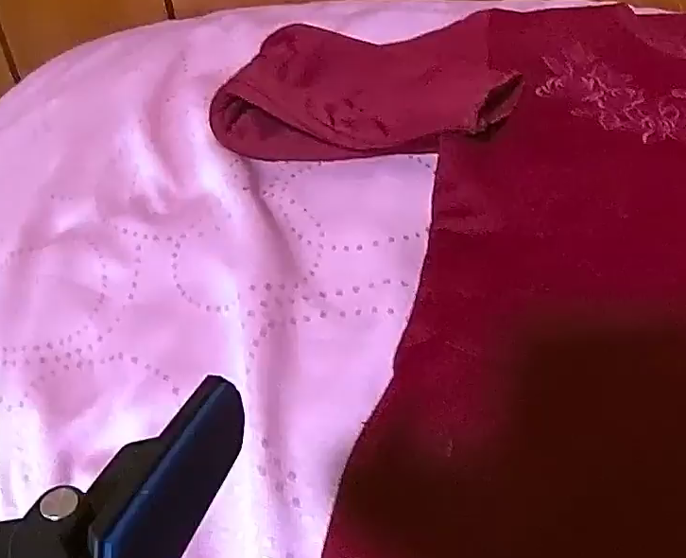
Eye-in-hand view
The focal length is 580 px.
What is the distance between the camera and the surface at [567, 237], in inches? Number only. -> 11.2
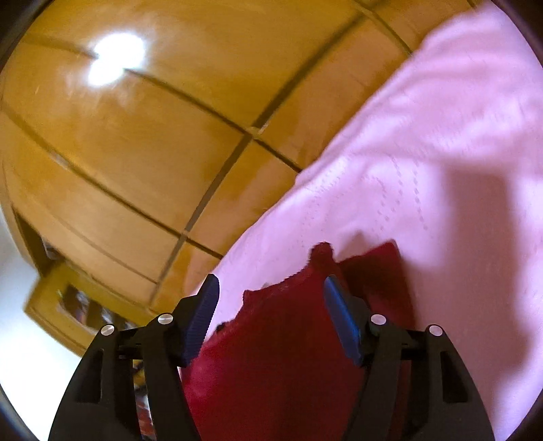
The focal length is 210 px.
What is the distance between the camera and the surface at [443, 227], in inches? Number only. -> 4.6
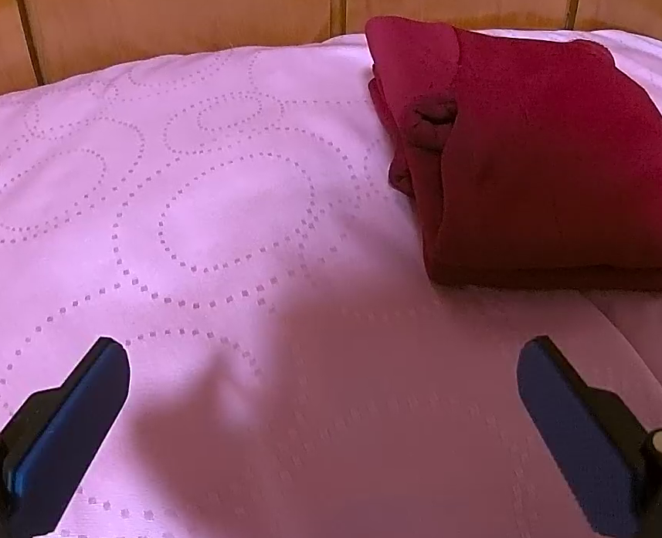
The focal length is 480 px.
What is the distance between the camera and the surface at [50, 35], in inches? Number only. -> 17.5
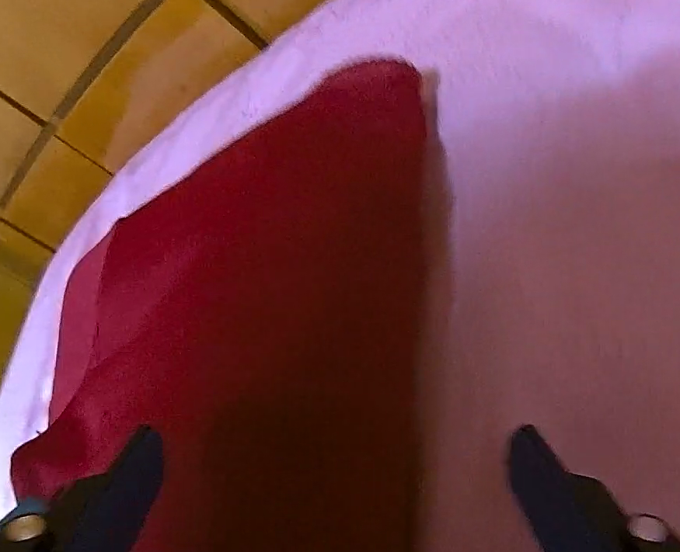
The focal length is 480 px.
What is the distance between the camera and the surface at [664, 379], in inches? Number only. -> 4.7
